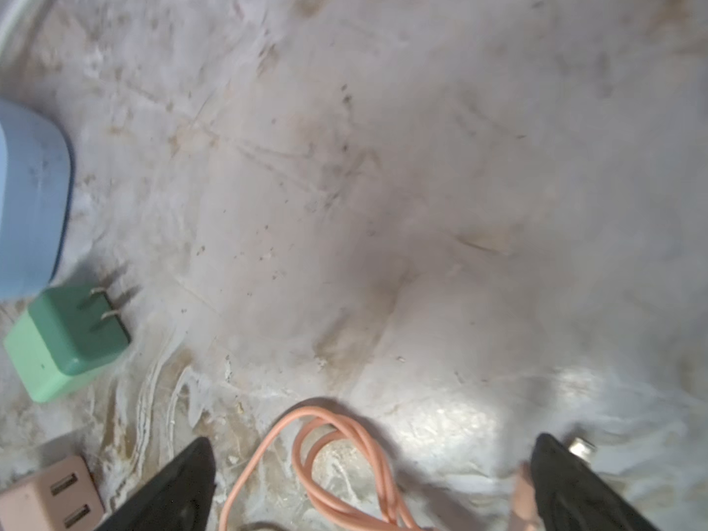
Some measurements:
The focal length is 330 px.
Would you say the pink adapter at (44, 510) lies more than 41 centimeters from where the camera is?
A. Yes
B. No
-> B
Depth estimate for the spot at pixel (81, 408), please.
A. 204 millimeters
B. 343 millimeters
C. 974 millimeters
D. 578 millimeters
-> A
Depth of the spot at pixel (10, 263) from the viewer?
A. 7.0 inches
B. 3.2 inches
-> A
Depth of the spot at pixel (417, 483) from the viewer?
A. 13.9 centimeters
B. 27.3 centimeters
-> A
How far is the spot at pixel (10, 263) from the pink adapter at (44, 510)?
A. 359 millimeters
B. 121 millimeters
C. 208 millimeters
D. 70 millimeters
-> B
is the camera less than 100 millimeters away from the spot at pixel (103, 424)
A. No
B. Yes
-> A
